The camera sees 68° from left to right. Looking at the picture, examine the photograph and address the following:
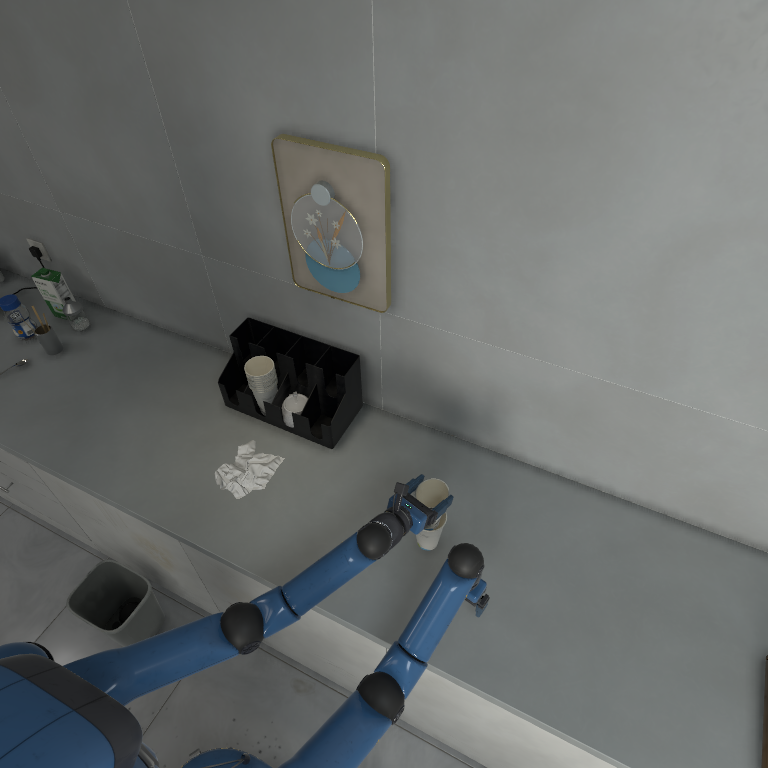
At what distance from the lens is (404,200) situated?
1294 mm

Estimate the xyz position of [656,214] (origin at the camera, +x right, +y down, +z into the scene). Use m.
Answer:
(0.511, -0.318, 1.062)

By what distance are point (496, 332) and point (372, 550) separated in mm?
620

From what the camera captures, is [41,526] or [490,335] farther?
[41,526]

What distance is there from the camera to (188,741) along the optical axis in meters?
1.972

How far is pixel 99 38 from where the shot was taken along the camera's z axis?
138.0cm

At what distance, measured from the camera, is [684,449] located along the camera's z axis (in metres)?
1.410

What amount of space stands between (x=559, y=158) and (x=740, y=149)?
29.4 centimetres

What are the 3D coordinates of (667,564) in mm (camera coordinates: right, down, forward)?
(749, 477, 1497)

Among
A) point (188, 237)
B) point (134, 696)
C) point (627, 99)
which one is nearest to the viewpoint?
point (627, 99)

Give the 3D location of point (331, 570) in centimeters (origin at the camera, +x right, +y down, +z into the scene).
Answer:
(-10.9, 38.8, 118.0)

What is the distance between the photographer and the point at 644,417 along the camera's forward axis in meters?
1.399

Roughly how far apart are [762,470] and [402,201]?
3.477 ft

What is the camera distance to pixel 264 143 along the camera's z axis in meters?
1.366

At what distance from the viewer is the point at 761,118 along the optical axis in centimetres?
89.2

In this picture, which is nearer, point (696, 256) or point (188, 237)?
point (696, 256)

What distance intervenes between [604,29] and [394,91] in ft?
1.319

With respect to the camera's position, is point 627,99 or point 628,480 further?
point 628,480

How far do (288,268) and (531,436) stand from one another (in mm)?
850

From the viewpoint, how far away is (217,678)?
6.922ft

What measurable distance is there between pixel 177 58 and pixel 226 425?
1.035m

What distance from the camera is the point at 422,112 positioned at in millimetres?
1136

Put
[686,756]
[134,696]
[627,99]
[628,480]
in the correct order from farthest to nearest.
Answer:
[628,480]
[686,756]
[134,696]
[627,99]
